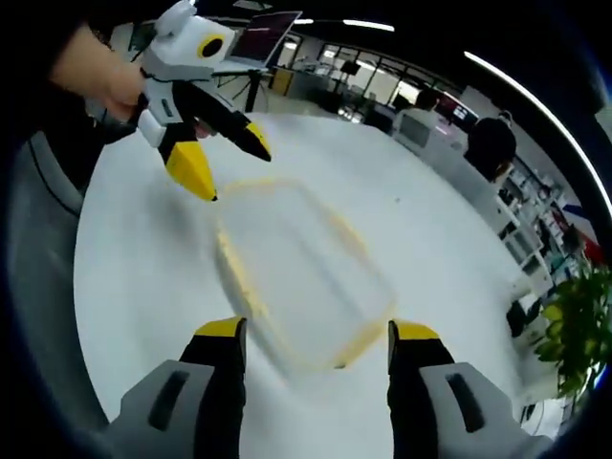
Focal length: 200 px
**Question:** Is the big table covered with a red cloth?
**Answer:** No, it isn't.

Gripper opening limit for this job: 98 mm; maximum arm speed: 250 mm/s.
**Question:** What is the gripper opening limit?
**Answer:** The gripper opening limit is 98 mm.

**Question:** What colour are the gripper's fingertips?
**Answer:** Yellow.

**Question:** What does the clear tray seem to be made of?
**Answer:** Plastic.

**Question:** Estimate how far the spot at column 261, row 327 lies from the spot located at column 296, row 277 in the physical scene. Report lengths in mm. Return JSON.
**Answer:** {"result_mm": 69}

